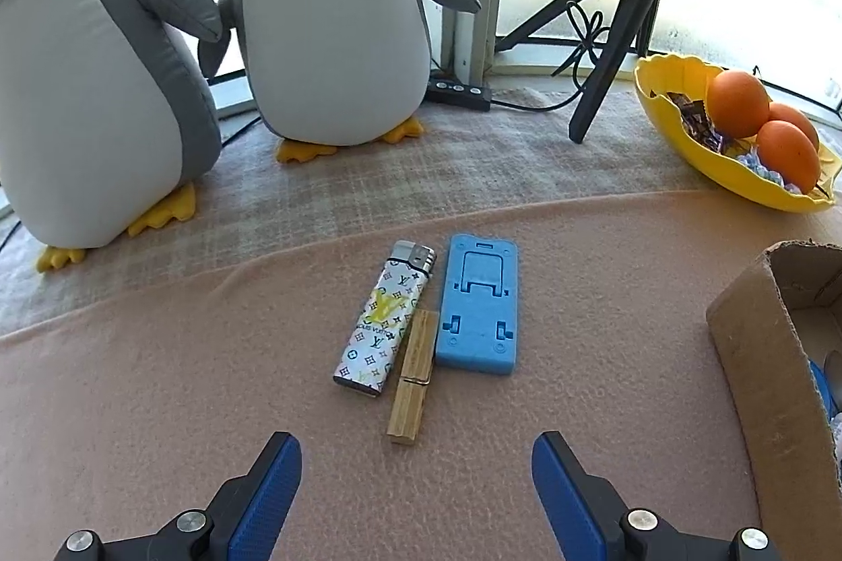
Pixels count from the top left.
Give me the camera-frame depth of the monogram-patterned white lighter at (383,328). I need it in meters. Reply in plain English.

The monogram-patterned white lighter at (383,328) sits 0.186 m from the camera.

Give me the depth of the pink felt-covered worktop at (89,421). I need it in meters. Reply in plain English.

The pink felt-covered worktop at (89,421) sits 0.171 m from the camera.

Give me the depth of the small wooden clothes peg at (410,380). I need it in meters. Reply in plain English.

The small wooden clothes peg at (410,380) sits 0.173 m from the camera.

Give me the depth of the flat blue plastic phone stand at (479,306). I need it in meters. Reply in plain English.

The flat blue plastic phone stand at (479,306) sits 0.197 m from the camera.

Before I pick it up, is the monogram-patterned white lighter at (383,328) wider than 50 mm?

No.

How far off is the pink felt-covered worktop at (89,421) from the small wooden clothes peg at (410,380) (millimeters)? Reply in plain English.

The distance of the small wooden clothes peg at (410,380) from the pink felt-covered worktop at (89,421) is about 178 mm.

